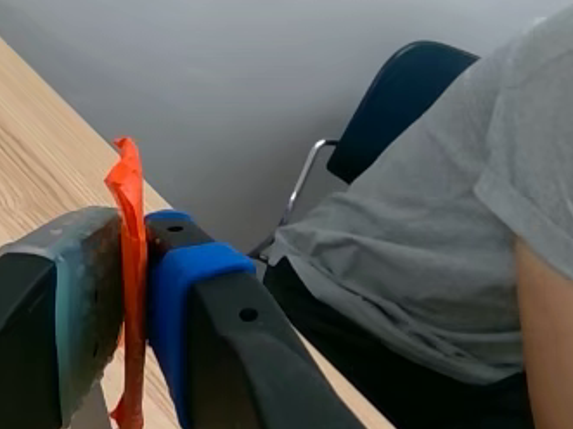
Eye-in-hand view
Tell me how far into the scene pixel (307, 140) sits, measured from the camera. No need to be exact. 1.09 metres
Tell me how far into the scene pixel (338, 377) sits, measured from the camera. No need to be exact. 0.56 metres
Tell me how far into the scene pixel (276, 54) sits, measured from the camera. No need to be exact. 0.97 metres
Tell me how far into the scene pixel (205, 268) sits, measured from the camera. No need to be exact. 0.10 metres
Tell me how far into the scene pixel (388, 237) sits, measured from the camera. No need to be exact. 0.80 metres
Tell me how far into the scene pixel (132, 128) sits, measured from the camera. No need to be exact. 1.03 metres
